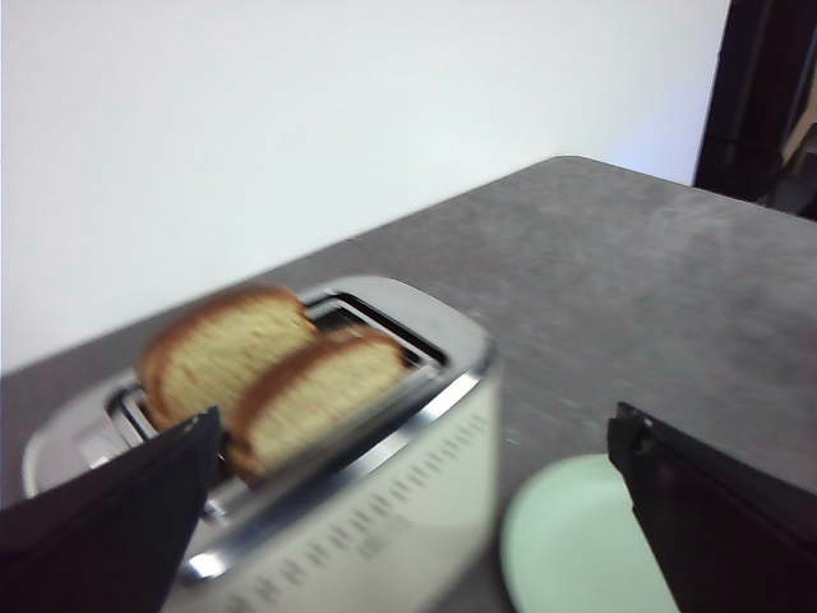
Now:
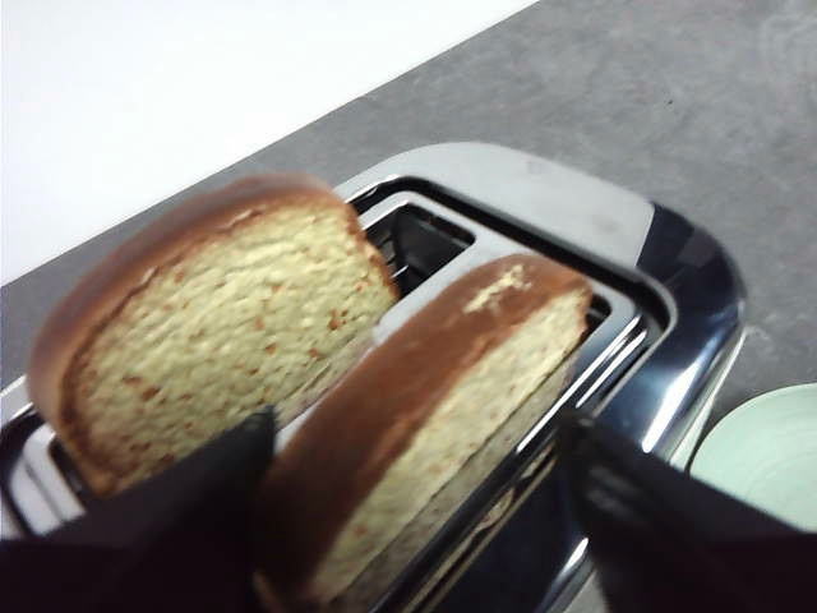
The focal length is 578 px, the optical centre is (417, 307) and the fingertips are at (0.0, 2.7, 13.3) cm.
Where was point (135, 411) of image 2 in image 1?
[184, 387]
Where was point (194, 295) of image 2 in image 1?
[219, 332]
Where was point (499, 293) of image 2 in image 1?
[348, 336]
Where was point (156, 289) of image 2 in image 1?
[202, 326]
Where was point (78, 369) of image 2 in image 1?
[164, 358]
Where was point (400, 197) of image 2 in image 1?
[336, 303]
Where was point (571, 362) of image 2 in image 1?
[397, 385]
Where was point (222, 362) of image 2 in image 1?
[226, 369]
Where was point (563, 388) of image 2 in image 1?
[391, 397]
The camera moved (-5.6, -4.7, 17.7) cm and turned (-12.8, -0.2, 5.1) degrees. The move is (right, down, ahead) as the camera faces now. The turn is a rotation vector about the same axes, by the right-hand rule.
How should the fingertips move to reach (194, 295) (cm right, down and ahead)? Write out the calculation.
In image 1: (219, 332)
Lens distortion: small
With the camera's turn undone = (219, 332) rotated by (12.8, 0.2, -5.1) degrees = (216, 220)
Disparity in y = 220 - 295 = -75 px
Pixels from centre = 220 - 307 = -87 px
Depth = (focal length × move down - pixels from centre × move ahead) / disparity = (578 × (-4.7) - (-87) × 17.7) / (-75) = (-2716.6 - (-1539.9)) / (-75) = -1176.7 / (-75) = 15.7 cm
Right of the camera = (x - centre x) × depth / focal length = (194 - 417) × 15.7 / 578 = -6.1 cm
Down from the camera = (y - centre y) × depth / focal length = (295 - 307) × 15.7 / 578 = -0.3 cm
From the fingertips = (right, down, depth) - fingertips = (-6.1, -0.3, 15.7) - (0.0, 2.7, 13.3) = (-6.1, -3.0, 2.4) cm
Between the fingers? no
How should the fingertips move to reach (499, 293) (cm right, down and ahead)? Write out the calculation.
In image 1: (348, 336)
Lens distortion: small
With the camera's turn undone = (348, 336) rotated by (12.8, 0.2, -5.1) degrees = (346, 212)
Disparity in x = 346 - 499 = -153 px
Pixels from centre = 346 - 417 = -71 px
Depth = (focal length × move right - pixels from centre × move ahead) / disparity = (578 × (-5.6) - (-71) × 17.7) / (-153) = (-3236.8 - (-1256.7)) / (-153) = -1980.1 / (-153) = 12.9 cm
Right of the camera = (x - centre x) × depth / focal length = (499 - 417) × 12.9 / 578 = 1.8 cm
Down from the camera = (y - centre y) × depth / focal length = (293 - 307) × 12.9 / 578 = -0.3 cm
From the fingertips = (right, down, depth) - fingertips = (1.8, -0.3, 12.9) - (0.0, 2.7, 13.3) = (1.8, -3.0, -0.4) cm
Between the fingers? no
